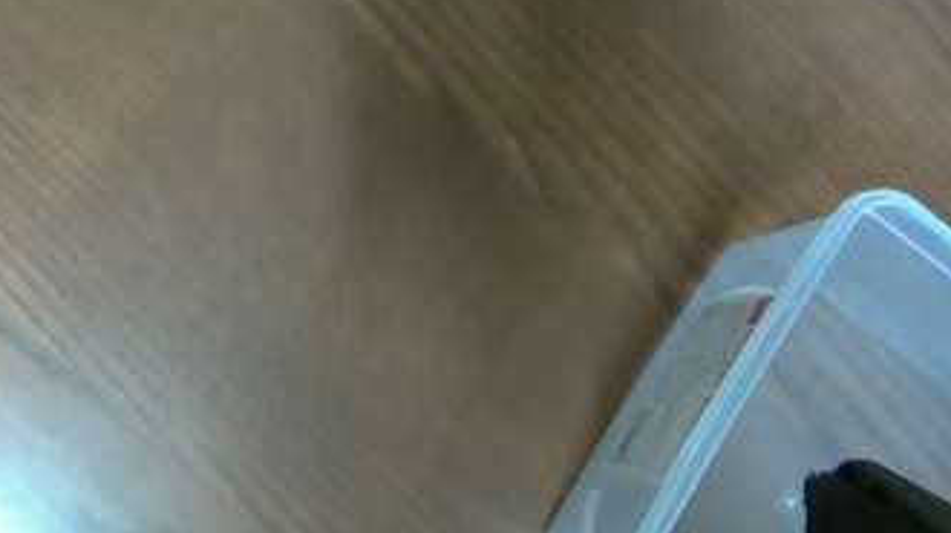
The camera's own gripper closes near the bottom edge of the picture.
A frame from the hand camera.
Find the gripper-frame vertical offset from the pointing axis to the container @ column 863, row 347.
Shift 182 millimeters down.
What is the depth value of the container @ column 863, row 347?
422 millimeters.
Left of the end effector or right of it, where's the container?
I'm going with right.
